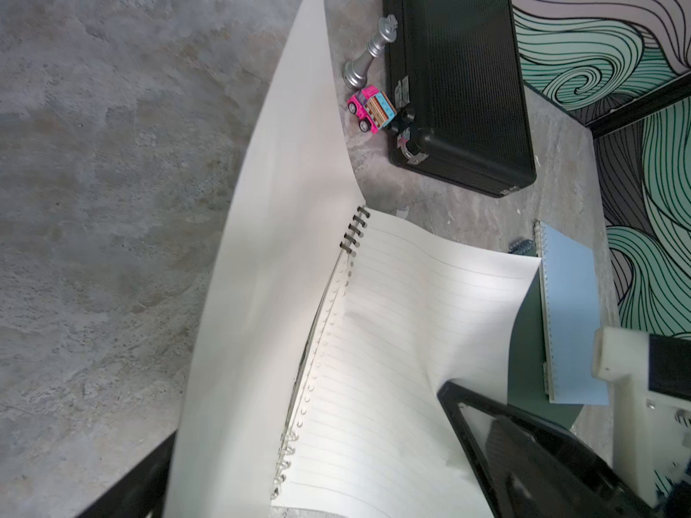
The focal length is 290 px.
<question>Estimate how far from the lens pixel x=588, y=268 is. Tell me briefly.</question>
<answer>The camera is 54.7 cm from pixel x=588, y=268.</answer>
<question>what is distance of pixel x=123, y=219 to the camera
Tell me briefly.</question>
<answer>I'd say 21.9 cm.</answer>
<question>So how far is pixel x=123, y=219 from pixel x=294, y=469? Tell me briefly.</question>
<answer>Somewhere around 22.6 cm.</answer>
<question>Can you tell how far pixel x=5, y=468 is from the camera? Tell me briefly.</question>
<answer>I'd estimate 16.8 cm.</answer>
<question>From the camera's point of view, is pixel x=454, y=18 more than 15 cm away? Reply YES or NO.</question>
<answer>YES</answer>
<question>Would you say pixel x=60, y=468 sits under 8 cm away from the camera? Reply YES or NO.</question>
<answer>NO</answer>
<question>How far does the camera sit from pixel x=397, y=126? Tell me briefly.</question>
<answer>33.5 cm from the camera.</answer>
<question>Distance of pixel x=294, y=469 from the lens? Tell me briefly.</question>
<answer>Somewhere near 23.1 cm.</answer>
